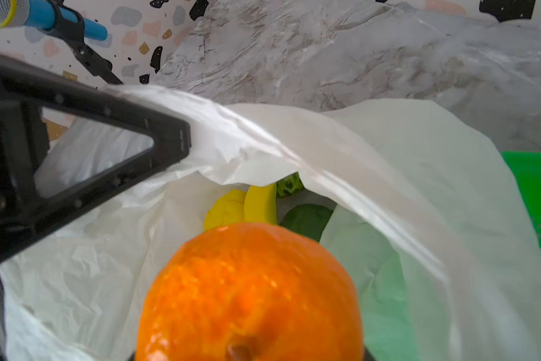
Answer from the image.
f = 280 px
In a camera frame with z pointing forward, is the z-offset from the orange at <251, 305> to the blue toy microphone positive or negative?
Positive.
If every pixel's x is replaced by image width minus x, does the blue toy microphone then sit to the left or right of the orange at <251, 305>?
Right.
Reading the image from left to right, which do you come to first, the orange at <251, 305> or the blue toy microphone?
The blue toy microphone.
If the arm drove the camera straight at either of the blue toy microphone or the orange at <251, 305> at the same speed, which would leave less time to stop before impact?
The orange.
